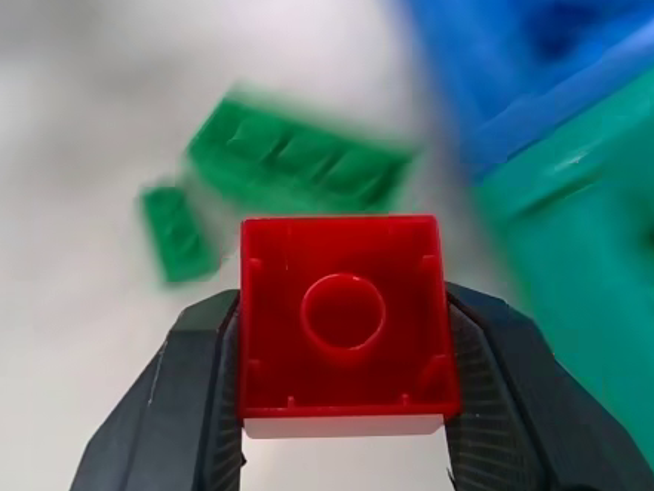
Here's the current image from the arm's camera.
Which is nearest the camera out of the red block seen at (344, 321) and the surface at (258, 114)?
The red block seen at (344, 321).
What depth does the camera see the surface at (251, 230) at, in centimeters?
9.4 cm.
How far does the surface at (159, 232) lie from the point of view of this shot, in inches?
7.5 in.
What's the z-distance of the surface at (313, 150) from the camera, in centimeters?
18.5 cm.
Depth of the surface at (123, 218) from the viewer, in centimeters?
20.0 cm.
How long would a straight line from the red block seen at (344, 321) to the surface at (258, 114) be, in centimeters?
11.6 cm.
